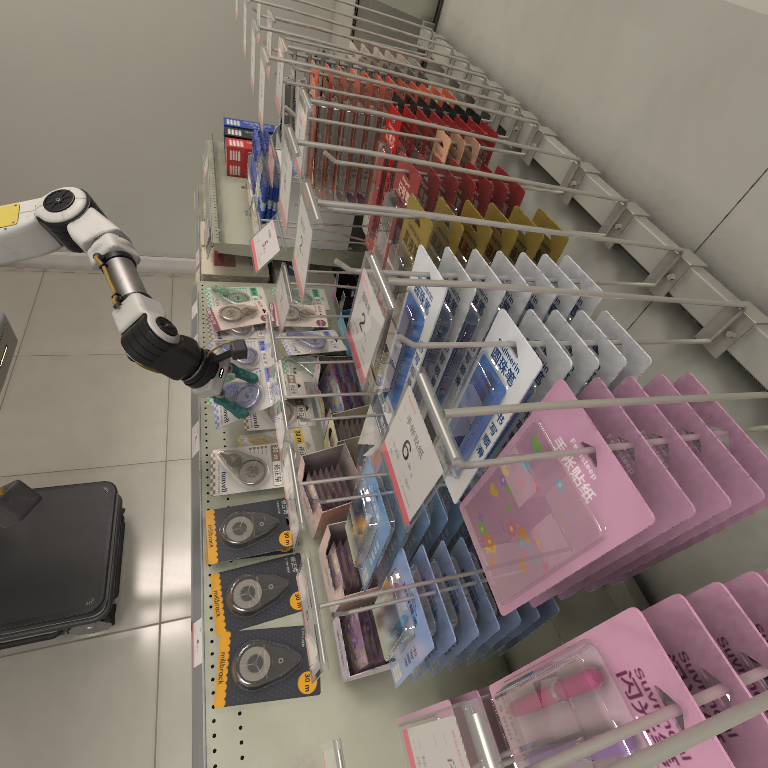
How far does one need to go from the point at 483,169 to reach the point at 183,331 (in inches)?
81.44

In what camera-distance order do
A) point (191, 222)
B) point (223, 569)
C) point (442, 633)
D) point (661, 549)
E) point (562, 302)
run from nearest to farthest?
point (661, 549), point (562, 302), point (442, 633), point (223, 569), point (191, 222)

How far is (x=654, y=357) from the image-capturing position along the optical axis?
0.475 metres

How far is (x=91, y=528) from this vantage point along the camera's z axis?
1327mm

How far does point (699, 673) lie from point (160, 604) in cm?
164.5

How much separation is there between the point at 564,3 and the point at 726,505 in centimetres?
64.5

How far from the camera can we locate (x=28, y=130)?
185.0 cm

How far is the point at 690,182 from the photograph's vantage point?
43.1cm

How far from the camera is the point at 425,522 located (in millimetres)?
511

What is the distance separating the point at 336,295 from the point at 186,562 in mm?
1083

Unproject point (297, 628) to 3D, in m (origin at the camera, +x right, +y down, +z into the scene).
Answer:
(-0.138, 0.391, 0.705)

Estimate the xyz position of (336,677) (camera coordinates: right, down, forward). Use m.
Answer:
(-0.073, 0.451, 0.678)

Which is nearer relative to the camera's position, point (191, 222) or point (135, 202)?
point (135, 202)

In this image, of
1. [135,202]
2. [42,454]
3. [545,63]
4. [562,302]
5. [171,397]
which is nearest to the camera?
[562,302]

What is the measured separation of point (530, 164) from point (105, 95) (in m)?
2.009

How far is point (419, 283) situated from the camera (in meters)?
0.245

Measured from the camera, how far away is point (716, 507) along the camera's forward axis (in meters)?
0.259

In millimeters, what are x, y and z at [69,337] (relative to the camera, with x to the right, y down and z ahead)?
(-1462, -216, 2053)

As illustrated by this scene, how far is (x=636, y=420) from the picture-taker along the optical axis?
30.6 cm

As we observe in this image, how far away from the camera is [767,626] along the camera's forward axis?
22.2cm

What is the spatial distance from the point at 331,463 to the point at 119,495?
3.397 feet

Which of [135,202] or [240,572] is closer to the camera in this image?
[240,572]
